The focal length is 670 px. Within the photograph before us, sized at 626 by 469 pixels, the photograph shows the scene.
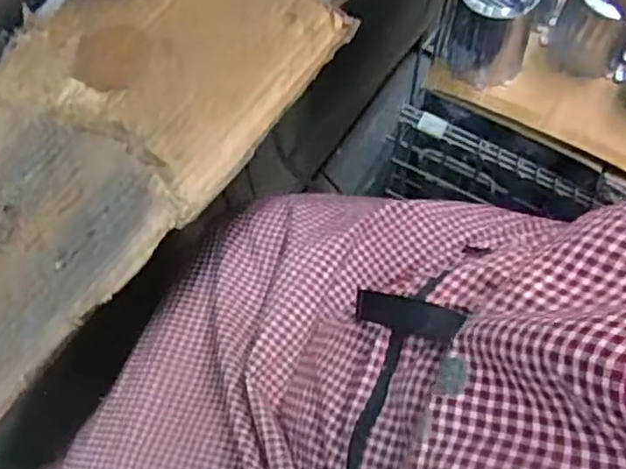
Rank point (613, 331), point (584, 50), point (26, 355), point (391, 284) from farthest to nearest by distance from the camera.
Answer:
point (584, 50) > point (391, 284) > point (26, 355) > point (613, 331)

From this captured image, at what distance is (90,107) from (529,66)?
1.711ft

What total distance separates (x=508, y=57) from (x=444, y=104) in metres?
0.09

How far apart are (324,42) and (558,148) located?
1.243 feet

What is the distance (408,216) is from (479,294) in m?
0.14

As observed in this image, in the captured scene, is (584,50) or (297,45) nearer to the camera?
(297,45)

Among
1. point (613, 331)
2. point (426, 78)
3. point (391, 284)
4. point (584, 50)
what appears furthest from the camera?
point (426, 78)

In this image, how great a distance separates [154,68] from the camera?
0.51 m

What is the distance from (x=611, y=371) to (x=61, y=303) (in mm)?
355

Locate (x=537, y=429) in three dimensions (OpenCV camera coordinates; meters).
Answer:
(0.094, 0.081, 0.277)

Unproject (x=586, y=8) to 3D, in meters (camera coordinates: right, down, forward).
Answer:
(0.284, -0.234, 0.700)

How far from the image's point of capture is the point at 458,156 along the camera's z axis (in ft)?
2.90

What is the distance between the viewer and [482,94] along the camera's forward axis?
801 millimetres

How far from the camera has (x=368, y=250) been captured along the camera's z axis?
583 millimetres

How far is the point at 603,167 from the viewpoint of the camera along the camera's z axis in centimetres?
75.5

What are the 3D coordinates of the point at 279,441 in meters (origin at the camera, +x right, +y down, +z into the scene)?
(-0.026, 0.161, 0.519)

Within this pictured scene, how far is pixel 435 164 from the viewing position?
92.4 cm

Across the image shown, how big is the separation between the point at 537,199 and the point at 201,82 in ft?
1.78

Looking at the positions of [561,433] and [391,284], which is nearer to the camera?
[561,433]

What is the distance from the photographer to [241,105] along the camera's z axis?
1.654 ft

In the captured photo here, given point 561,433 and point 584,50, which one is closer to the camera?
point 561,433

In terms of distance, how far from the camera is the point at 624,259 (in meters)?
0.30

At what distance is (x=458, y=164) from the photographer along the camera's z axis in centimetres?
89.8
